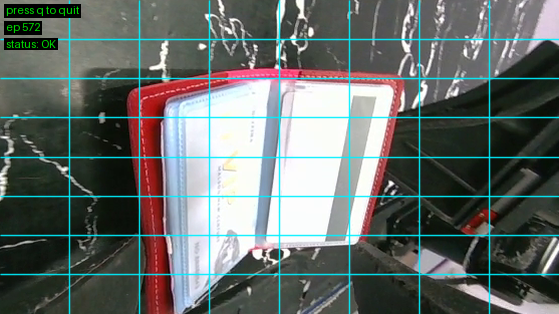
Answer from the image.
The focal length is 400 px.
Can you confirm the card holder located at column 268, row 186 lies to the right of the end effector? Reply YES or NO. YES
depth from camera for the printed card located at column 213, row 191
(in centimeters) 16.9 centimeters
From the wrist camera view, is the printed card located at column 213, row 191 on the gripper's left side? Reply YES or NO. YES
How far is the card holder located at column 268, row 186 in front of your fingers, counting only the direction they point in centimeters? 5.6 centimeters
